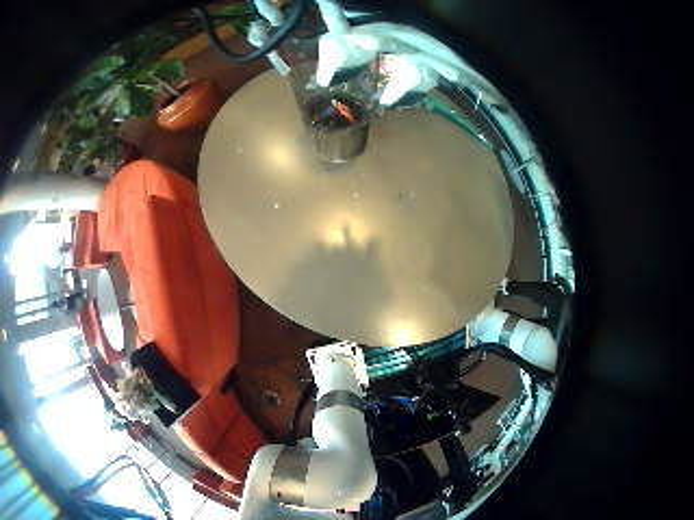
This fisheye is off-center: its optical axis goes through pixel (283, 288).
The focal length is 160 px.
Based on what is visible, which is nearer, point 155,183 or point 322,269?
point 322,269

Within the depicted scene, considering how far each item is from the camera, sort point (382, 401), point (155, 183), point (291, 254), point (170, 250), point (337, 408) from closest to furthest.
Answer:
1. point (337, 408)
2. point (291, 254)
3. point (382, 401)
4. point (170, 250)
5. point (155, 183)

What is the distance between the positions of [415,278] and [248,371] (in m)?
1.341

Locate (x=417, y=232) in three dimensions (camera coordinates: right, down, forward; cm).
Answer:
(24.9, -10.3, 23.7)

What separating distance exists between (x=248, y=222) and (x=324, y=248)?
166 millimetres

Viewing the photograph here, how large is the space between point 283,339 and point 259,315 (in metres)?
0.241

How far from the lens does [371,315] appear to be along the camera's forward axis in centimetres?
28.2

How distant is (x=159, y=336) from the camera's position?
2.102ft

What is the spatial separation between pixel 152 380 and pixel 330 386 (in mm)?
758

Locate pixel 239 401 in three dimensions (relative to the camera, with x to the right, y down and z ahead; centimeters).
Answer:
(-41.4, 109.2, 133.0)

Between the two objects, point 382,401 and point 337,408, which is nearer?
point 337,408

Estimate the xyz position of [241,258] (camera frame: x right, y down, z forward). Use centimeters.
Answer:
(-8.8, -6.3, 33.7)

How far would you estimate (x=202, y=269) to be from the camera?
2.634 ft

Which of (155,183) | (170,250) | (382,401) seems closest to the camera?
(382,401)

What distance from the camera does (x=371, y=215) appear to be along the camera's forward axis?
0.257 meters

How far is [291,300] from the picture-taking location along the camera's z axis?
0.321m

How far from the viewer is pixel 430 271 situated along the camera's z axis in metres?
0.238

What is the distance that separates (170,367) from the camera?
64.5 cm

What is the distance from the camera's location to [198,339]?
751 mm

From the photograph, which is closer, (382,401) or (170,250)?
(382,401)

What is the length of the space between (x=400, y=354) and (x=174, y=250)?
0.912m

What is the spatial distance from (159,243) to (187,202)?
341 millimetres

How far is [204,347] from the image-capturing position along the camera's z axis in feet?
2.600
